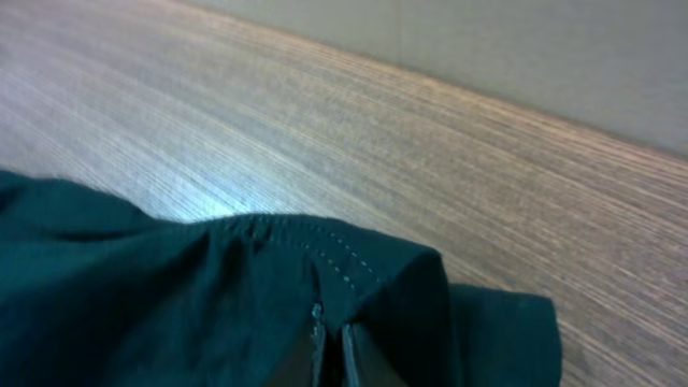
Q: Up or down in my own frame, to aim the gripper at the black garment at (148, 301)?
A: down
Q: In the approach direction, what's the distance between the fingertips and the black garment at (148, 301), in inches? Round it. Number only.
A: 2
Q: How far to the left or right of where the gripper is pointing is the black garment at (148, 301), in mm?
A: left by 93
